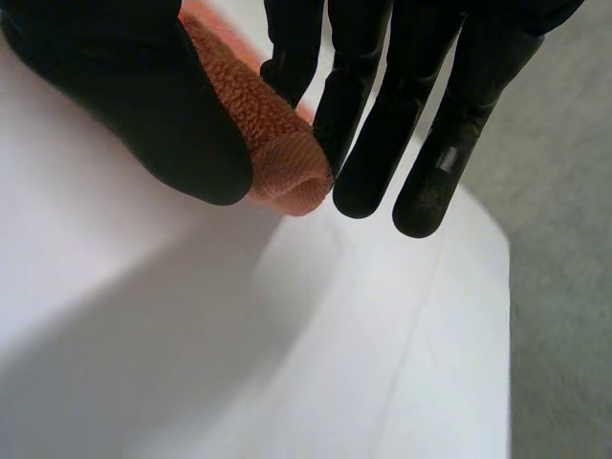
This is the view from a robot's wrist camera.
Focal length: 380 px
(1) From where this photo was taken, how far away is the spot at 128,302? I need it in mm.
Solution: 197
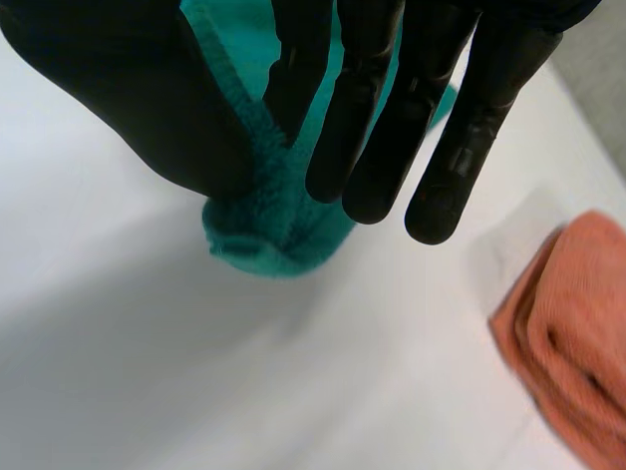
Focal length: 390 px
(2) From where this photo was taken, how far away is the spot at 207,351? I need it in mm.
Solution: 199
